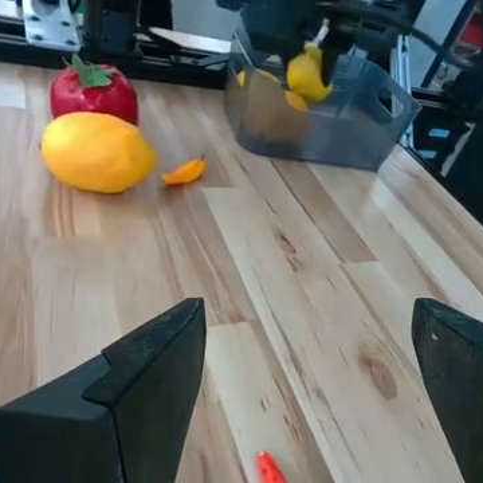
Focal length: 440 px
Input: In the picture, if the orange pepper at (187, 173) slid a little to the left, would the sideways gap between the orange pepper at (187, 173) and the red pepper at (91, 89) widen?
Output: No
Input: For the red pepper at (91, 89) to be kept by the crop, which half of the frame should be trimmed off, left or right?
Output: Right
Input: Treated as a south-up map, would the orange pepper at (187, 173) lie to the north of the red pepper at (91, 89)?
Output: Yes
